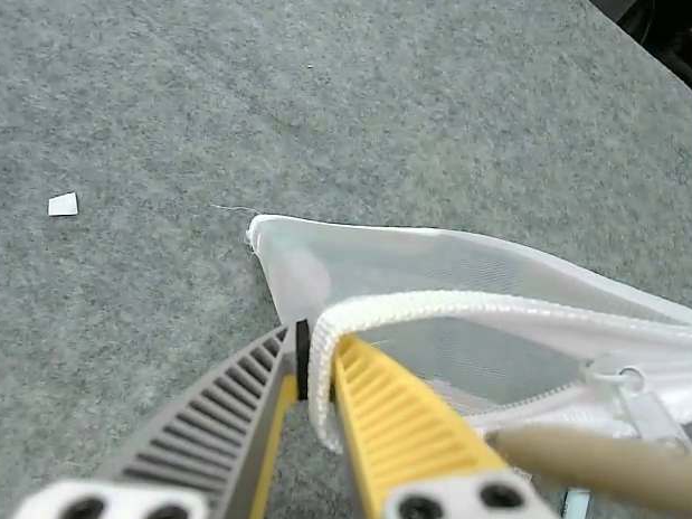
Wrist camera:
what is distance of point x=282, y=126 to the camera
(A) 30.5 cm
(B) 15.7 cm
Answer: (A)
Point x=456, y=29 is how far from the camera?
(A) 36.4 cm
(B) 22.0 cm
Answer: (A)
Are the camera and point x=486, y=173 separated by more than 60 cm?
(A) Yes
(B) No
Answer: (B)
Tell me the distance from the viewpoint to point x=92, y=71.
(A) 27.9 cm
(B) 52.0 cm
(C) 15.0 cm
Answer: (A)
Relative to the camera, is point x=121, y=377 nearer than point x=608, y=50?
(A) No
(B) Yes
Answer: (B)
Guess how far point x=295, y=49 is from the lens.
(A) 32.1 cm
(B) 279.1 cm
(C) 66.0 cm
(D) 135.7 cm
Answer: (A)
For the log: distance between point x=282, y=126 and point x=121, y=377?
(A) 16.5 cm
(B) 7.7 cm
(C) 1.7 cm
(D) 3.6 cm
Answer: (A)
